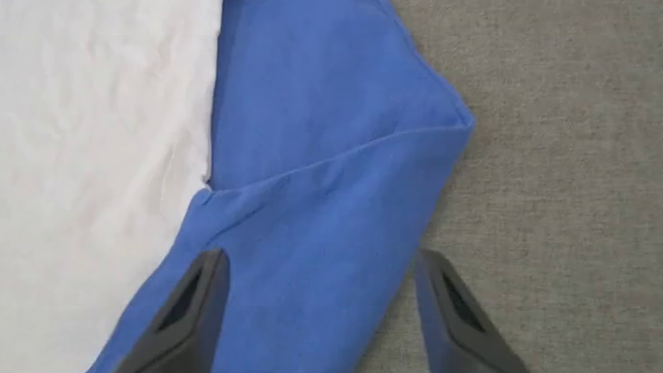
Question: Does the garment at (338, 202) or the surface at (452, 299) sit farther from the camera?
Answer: the garment at (338, 202)

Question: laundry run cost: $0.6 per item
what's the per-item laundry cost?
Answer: $0.6

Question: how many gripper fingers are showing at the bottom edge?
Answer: two

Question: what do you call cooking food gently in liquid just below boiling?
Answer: simmering

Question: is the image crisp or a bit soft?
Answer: a bit soft

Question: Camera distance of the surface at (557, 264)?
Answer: 0.19 metres

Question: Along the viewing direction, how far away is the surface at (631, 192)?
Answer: 0.19 metres

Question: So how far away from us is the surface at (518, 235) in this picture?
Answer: 0.19 metres

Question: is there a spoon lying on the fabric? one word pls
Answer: no

